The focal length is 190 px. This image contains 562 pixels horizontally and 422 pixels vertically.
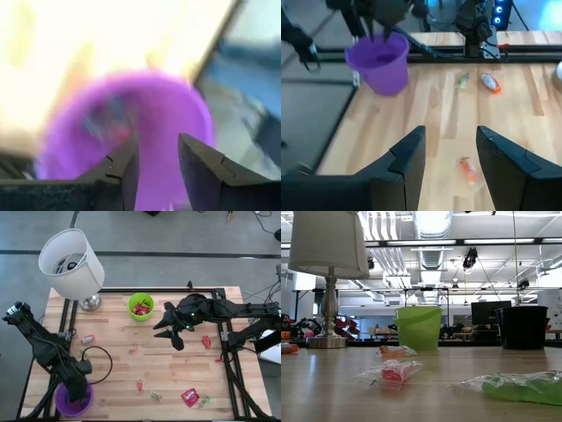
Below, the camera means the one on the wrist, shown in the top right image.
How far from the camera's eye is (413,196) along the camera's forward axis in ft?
0.248

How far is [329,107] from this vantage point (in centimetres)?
174.8

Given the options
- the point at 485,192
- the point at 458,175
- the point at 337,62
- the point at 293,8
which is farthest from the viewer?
the point at 293,8

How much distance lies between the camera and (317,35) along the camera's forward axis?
256.4cm

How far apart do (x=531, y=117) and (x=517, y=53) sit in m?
0.257

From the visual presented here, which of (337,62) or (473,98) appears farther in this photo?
(337,62)

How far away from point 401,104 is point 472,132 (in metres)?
0.214

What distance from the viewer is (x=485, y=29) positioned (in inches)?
20.57

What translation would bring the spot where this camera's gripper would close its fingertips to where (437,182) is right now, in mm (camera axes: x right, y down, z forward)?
(14, 147, 296)

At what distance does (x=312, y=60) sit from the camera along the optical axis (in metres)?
0.727

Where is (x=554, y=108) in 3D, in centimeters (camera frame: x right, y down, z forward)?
(34.5, 0.7, 46.5)

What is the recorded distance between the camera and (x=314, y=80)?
2.018 m

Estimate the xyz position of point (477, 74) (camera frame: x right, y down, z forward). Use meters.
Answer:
(0.174, -0.098, 0.583)

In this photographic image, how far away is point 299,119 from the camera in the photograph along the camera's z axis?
1.706 m

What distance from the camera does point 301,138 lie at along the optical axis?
157.5 cm

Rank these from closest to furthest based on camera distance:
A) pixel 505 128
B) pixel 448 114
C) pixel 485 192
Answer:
pixel 485 192, pixel 505 128, pixel 448 114

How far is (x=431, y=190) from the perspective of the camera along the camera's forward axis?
1.304 feet

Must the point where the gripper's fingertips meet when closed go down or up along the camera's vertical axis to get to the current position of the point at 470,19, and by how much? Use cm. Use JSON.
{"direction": "up", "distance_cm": 25.3}

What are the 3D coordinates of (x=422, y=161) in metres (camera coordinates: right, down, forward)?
(0.001, 0.027, 0.091)

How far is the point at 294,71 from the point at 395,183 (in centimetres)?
254.0

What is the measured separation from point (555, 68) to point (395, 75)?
480 millimetres

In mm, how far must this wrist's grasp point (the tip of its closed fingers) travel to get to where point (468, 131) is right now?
375

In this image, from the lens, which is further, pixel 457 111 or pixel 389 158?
pixel 457 111

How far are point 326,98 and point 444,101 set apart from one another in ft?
5.197

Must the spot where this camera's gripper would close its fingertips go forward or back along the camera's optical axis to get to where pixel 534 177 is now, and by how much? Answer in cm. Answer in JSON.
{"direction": "back", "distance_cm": 5.3}

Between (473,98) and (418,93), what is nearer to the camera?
(473,98)

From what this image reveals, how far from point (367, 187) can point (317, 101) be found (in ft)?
6.583
